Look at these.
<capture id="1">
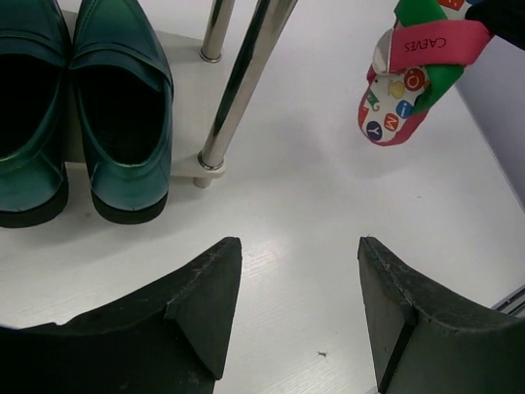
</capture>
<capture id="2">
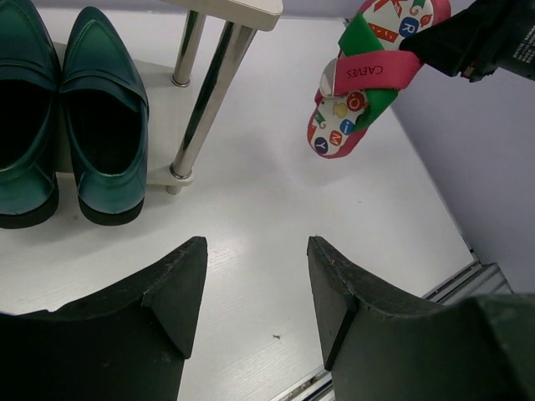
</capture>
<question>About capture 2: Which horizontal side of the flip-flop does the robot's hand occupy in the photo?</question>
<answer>Left</answer>
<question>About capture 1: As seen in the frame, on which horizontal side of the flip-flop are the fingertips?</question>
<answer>Left</answer>
